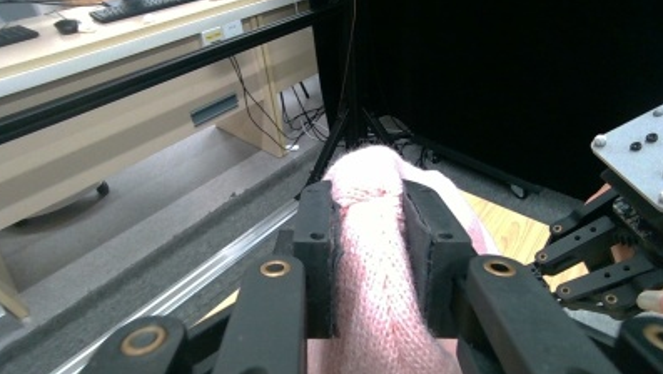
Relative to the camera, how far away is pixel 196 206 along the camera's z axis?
1540 millimetres

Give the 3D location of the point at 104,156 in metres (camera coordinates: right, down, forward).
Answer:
(-0.760, -0.103, 1.194)

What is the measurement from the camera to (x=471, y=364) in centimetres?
6.7

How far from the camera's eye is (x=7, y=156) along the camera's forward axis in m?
1.004

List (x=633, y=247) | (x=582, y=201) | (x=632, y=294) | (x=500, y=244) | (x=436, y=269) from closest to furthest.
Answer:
(x=436, y=269)
(x=632, y=294)
(x=633, y=247)
(x=500, y=244)
(x=582, y=201)

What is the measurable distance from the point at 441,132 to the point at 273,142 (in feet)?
2.582

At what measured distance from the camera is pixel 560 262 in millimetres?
235

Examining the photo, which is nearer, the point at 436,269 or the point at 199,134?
the point at 436,269

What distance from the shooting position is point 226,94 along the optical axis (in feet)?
4.746

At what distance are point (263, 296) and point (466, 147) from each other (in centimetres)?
158.2

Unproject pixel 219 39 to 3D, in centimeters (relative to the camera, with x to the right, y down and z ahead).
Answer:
(-39.7, -52.4, 127.6)

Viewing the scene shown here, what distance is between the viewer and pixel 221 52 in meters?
0.994

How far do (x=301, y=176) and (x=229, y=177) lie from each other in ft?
1.114

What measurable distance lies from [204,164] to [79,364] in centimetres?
98.4

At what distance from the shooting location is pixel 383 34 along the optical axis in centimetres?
149.1

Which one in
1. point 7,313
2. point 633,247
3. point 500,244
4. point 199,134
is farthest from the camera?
point 199,134

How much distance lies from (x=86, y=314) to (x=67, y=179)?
446mm

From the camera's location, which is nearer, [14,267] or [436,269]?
[436,269]

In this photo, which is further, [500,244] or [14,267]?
[14,267]

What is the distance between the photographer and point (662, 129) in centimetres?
17.7

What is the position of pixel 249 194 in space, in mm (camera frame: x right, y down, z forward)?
(-360, 33, 1586)

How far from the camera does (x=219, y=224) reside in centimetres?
144.7

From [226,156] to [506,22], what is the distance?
52.80 inches
